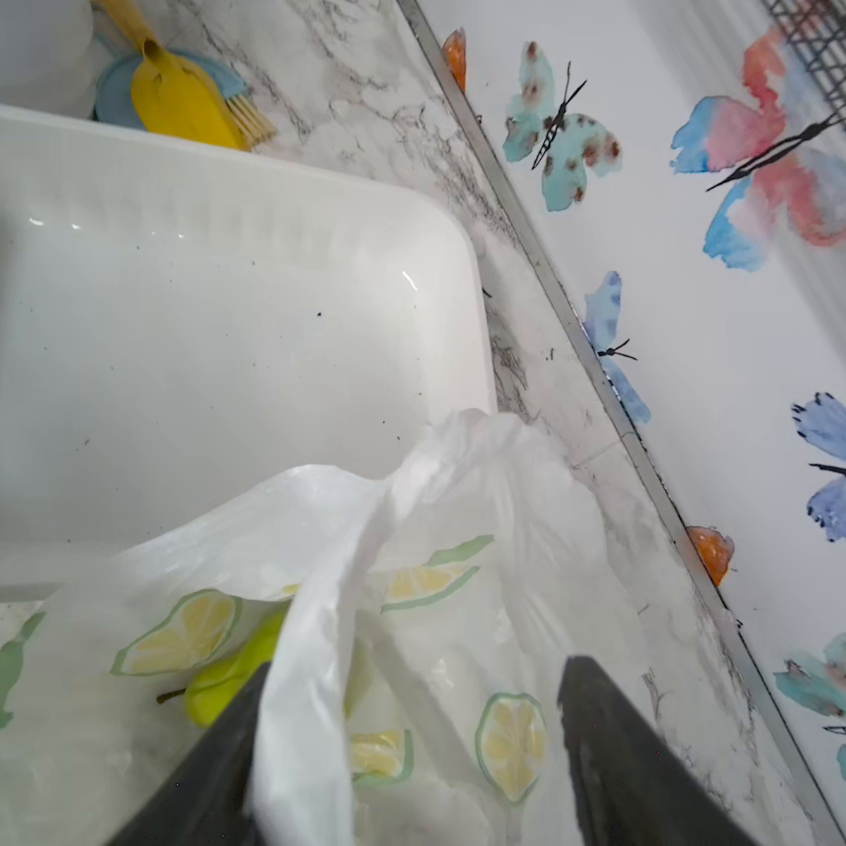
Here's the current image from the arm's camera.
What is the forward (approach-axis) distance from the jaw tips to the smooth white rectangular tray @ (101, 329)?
Estimated 241 millimetres.
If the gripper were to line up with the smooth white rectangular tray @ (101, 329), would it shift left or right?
My answer: left.
